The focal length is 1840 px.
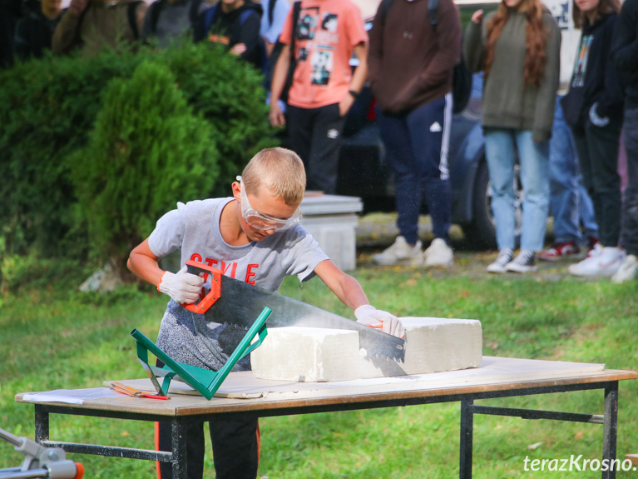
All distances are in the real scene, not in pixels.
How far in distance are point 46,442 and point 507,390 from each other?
1.72m

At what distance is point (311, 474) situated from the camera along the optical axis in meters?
10.5

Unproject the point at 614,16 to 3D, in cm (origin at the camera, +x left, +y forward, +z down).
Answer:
(-258, 1607, -195)

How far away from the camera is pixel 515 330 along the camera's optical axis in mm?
13615

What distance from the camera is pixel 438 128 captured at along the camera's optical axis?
17245 millimetres

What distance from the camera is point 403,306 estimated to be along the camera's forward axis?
14795mm

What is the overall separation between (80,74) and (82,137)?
2.17 ft

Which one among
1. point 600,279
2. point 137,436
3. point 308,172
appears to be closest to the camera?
point 137,436

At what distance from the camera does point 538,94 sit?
16.3m

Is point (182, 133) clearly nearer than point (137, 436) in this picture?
No

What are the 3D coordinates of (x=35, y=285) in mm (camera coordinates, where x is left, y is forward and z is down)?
(2791, 18039, 450)

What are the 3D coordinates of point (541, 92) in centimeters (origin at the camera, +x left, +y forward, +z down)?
(-197, 1628, -130)

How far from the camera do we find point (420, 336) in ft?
23.2

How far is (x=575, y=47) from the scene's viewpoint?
1880 cm

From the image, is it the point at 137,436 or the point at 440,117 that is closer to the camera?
the point at 137,436

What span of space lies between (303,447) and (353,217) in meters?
7.24

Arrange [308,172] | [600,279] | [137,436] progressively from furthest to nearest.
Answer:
[308,172]
[600,279]
[137,436]

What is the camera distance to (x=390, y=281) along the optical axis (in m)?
16.4

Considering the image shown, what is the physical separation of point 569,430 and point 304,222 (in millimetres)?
6861

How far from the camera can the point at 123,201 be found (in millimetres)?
16080

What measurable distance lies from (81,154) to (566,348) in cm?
558

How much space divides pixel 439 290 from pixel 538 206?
1554 millimetres

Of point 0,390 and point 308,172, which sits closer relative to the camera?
point 0,390
